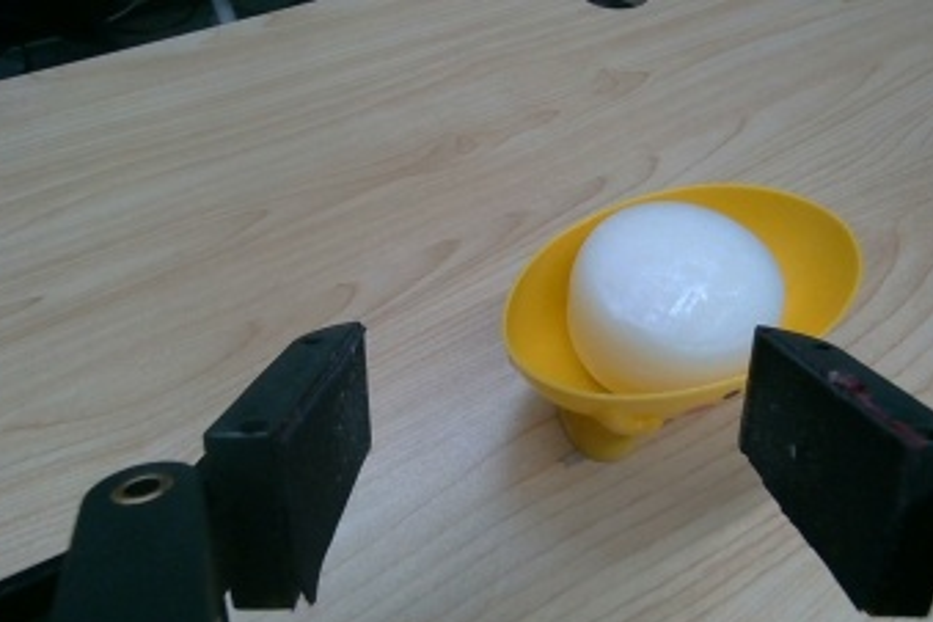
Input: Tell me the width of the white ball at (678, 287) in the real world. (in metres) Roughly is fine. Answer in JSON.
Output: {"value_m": 0.06}
